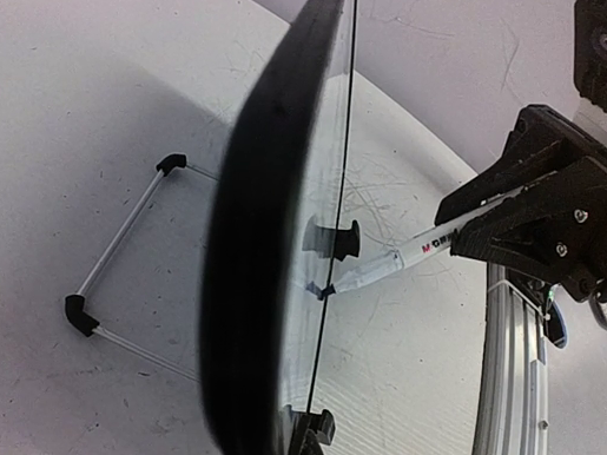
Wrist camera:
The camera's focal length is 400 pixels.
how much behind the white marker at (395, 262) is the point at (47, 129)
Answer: 4.0 in
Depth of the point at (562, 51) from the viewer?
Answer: 20.5 in
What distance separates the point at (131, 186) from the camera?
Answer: 10.8 in
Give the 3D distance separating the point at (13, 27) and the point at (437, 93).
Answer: 24.8 in
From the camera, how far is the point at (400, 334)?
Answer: 13.1 in
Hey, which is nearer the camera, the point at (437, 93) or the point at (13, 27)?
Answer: the point at (13, 27)
